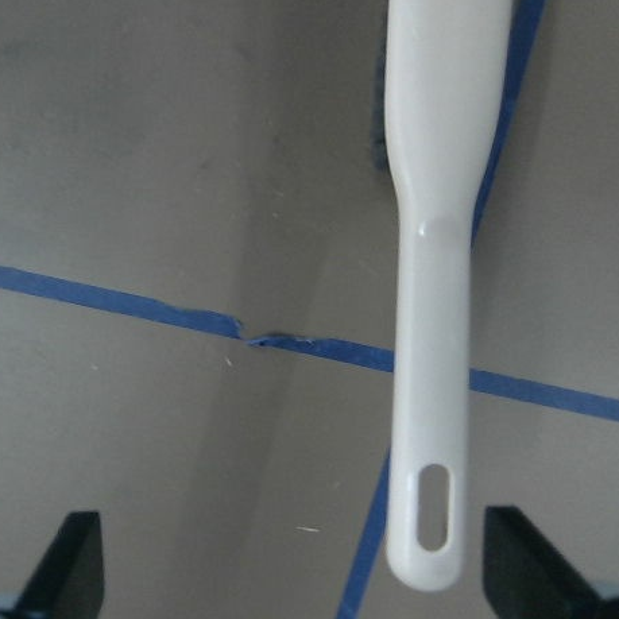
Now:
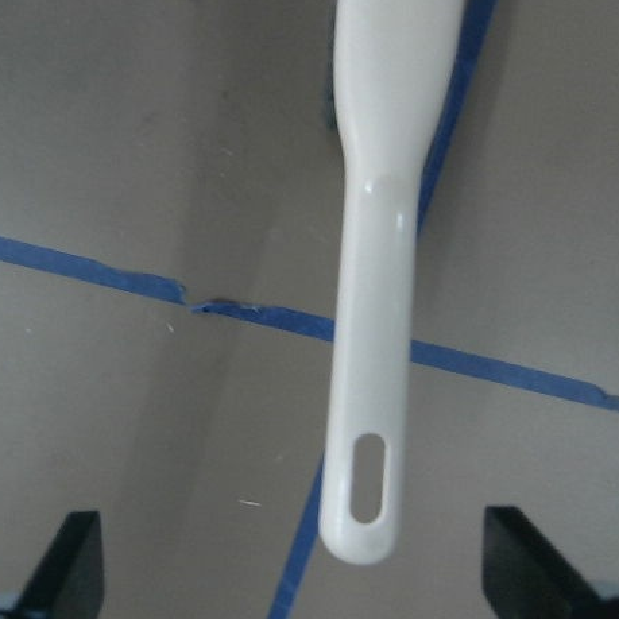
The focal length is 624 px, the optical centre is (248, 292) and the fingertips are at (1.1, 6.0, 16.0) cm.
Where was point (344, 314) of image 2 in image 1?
[404, 351]
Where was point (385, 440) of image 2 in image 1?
[448, 470]
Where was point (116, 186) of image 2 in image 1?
[175, 229]
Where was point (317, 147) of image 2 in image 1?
[366, 187]
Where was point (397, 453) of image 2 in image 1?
[460, 483]
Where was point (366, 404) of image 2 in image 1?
[429, 436]
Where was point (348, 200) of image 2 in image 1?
[403, 241]
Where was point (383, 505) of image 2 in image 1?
[449, 533]
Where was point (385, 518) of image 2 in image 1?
[451, 546]
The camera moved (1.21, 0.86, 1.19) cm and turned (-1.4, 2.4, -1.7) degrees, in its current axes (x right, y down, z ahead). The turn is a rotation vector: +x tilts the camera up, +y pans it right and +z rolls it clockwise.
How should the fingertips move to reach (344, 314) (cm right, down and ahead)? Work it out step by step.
In image 1: (404, 351)
Lens distortion: small
With the camera's turn undone = (404, 351) rotated by (1.4, -2.4, 1.7) degrees = (375, 339)
Parallax in x = 375 - 344 = 31 px
Pixels from centre = 375 - 248 = 127 px
Depth = (focal length * move right - pixels from centre * move ahead) / parallax = (624 * 1.21 - 127 * 1.19) / 31 = (755.04 - 151.13) / 31 = 603.91 / 31 = 19.5 cm
Right of the camera = (x - centre x) * depth / focal length = (344 - 248) * 19.5 / 624 = 3.0 cm
Down from the camera = (y - centre y) * depth / focal length = (314 - 292) * 19.5 / 624 = 0.7 cm
Offset = (right, down, depth) - fingertips = (3.0, 0.7, 19.5) - (1.1, 6.0, 16.0) = (1.9, -5.3, 3.5) cm
Would the fingertips close on that exact spot? no
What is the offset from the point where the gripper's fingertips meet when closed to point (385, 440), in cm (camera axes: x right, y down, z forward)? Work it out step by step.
In image 1: (448, 470)
Lens distortion: small
With the camera's turn undone = (448, 470) rotated by (1.4, -2.4, 1.7) degrees = (413, 457)
Parallax in x = 413 - 385 = 28 px
Pixels from centre = 413 - 248 = 165 px
Depth = (focal length * move right - pixels from centre * move ahead) / parallax = (624 * 1.21 - 165 * 1.19) / 28 = (755.04 - 196.35) / 28 = 558.69 / 28 = 20.0 cm
Right of the camera = (x - centre x) * depth / focal length = (385 - 248) * 20.0 / 624 = 4.4 cm
Down from the camera = (y - centre y) * depth / focal length = (440 - 292) * 20.0 / 624 = 4.7 cm
Offset = (right, down, depth) - fingertips = (4.4, 4.7, 20.0) - (1.1, 6.0, 16.0) = (3.3, -1.3, 4.0) cm
Would the fingertips close on that exact spot? no
